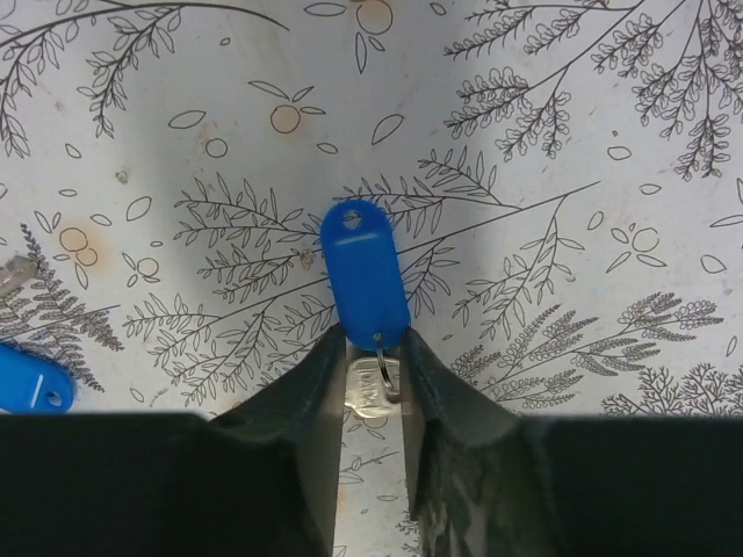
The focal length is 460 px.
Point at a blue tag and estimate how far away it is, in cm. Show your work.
Position in the image: (356, 238)
Opposite edges: (348, 200), (382, 348)
Apparent size = √((382 − 348)² + (348 − 200)²) = 152 px
True size ≈ 4.8 cm
Depth = focal length × true size / apparent size = 460 × 4.8 / 152 = 14.5 cm
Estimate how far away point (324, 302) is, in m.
0.149
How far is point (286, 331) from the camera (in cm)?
15.2
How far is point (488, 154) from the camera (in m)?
0.134
